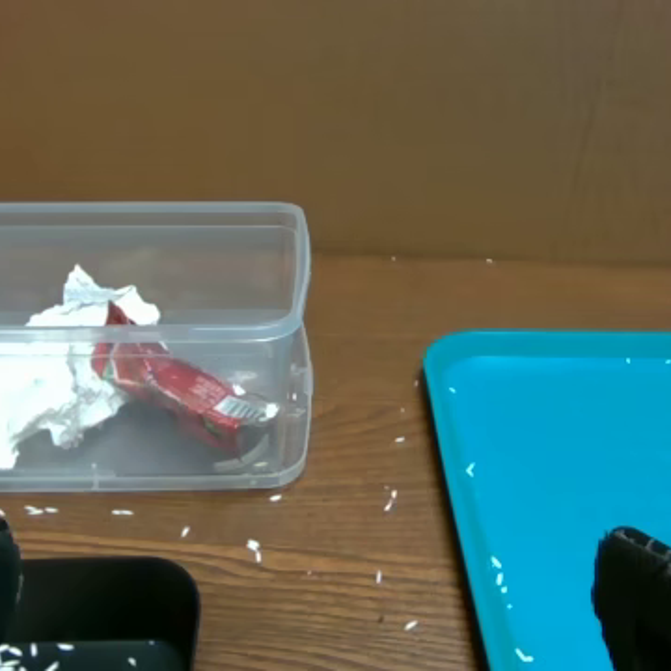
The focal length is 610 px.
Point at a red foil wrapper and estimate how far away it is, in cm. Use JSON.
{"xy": [226, 418], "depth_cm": 31.5}
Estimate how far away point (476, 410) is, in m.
0.396
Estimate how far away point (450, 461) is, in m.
0.341
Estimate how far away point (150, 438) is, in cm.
33.0
